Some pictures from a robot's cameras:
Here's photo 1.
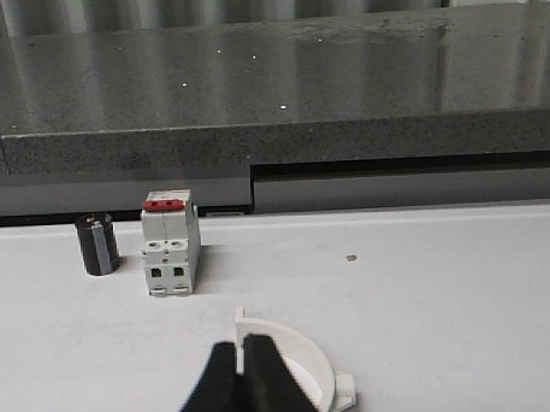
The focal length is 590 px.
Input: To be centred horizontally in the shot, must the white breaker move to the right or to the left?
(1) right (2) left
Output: 1
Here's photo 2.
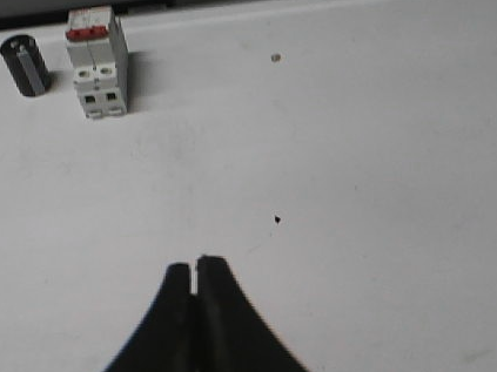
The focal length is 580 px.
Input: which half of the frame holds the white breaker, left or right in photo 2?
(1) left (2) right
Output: 1
